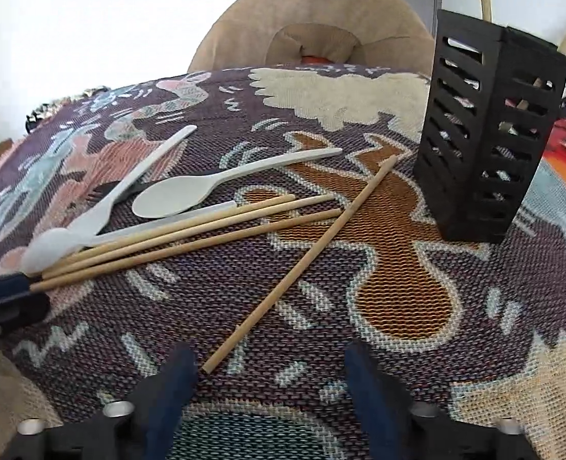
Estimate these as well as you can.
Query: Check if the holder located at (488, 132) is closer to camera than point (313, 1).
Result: Yes
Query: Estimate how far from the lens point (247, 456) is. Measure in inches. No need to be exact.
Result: 4 in
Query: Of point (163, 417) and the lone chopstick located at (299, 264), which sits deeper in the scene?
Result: The lone chopstick located at (299, 264)
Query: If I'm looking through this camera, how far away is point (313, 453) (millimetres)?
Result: 92 mm
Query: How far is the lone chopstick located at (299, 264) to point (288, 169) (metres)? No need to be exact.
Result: 0.09 m
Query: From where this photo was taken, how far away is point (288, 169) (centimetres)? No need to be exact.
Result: 22 cm
